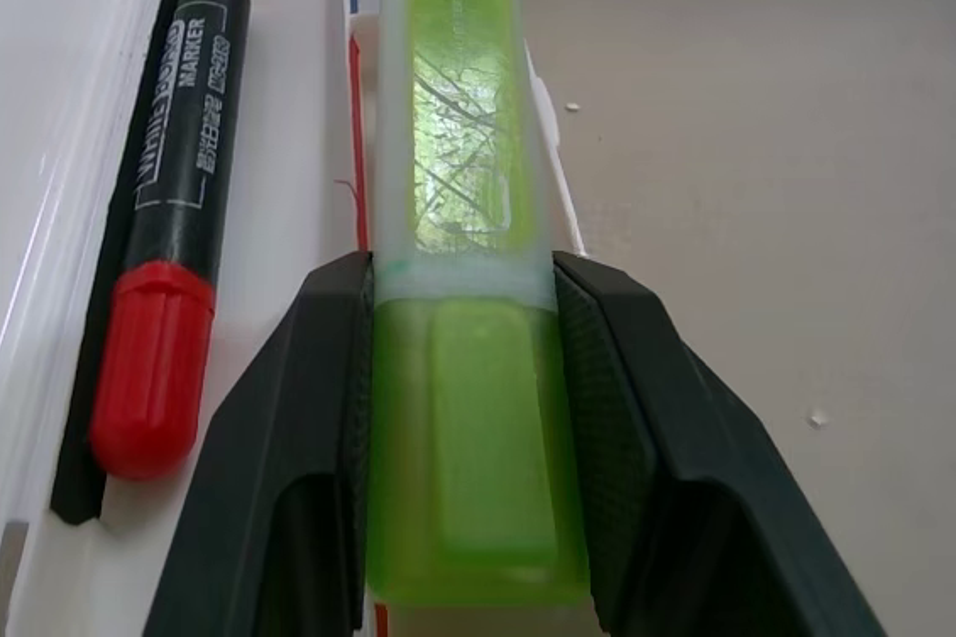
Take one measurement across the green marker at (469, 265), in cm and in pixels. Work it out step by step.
Actual size ≈ 2.6 cm
Edge pixels: (374, 265), (552, 265)
Size in pixels = 552 − 374 = 178 px
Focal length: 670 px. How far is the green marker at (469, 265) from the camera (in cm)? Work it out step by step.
Depth = focal length × actual size / size in pixels = 670 × 2.6 / 178 = 9.8 cm
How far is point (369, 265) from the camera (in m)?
0.10
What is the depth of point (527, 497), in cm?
7.6
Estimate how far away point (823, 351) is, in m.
0.12
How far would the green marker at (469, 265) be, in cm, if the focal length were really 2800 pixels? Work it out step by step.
Depth = focal length × actual size / size in pixels = 2800 × 2.6 / 178 = 40.9 cm
